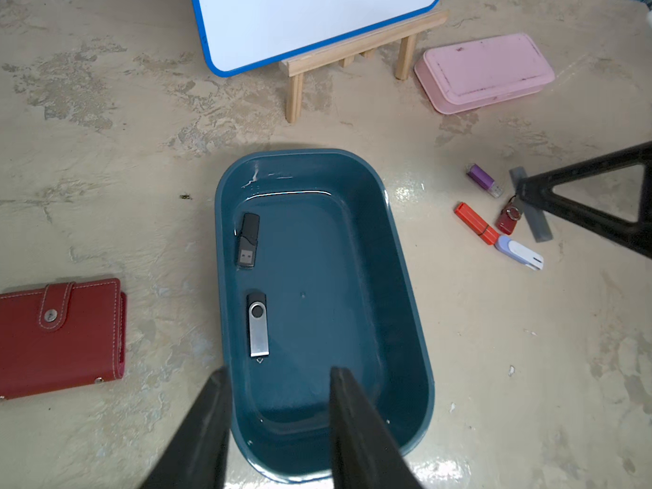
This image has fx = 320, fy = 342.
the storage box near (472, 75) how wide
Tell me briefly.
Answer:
Somewhere near 93 mm.
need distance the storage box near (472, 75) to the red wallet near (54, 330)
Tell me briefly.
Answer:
Just about 543 mm.
